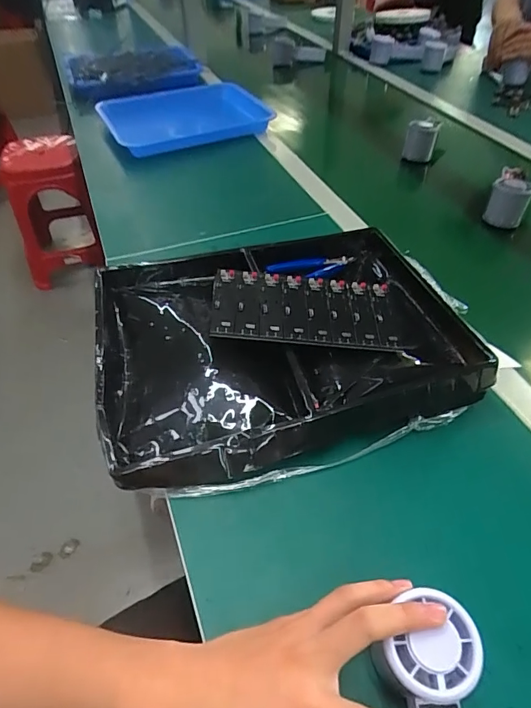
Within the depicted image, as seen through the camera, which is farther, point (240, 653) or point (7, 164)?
point (7, 164)

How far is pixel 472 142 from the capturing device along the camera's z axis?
936 millimetres

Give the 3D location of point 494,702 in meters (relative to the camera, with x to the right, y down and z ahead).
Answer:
(0.152, 0.231, 0.297)

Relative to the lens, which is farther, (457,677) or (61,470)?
(61,470)

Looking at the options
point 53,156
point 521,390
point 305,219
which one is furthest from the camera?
point 53,156

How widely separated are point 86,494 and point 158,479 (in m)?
1.707

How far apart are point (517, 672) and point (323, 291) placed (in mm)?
369

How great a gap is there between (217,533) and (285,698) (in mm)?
135

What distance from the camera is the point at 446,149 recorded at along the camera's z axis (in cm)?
96.0

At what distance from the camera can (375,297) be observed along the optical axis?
0.509m

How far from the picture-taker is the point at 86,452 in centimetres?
190.6

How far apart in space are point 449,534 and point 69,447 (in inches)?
73.04

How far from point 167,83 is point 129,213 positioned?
532 millimetres

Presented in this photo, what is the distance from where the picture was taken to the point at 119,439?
1.372ft

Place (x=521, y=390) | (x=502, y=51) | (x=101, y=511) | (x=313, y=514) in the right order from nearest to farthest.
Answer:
(x=313, y=514) → (x=521, y=390) → (x=502, y=51) → (x=101, y=511)

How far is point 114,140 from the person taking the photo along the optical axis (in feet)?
2.929

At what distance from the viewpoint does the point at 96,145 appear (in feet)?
3.027

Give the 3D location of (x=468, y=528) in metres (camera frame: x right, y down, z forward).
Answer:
(0.168, 0.144, 0.371)

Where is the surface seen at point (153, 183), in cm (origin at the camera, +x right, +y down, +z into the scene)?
(-19.9, -30.3, 79.2)

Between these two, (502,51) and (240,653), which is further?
(502,51)

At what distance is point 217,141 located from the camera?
90.1 cm

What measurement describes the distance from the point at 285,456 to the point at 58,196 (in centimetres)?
191.7

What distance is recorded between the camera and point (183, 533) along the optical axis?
1.203ft
